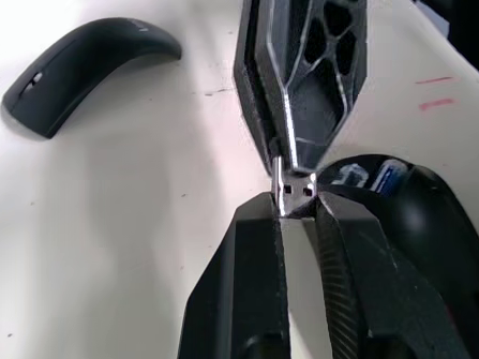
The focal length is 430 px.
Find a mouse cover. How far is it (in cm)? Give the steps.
Position in the image: (89, 74)
Edges: (9, 116), (155, 26)
Size in the image = √((155 − 9)² + (116 − 26)²) = 172 px
Physical size ≈ 10.5 cm
Depth = focal length × physical size ÷ size in the image = 430 × 10.5 ÷ 172 = 26.2 cm
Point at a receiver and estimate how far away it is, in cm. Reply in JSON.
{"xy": [295, 191], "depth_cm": 9.6}
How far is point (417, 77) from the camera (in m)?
0.26
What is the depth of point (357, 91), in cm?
10.4
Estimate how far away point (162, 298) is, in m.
0.17
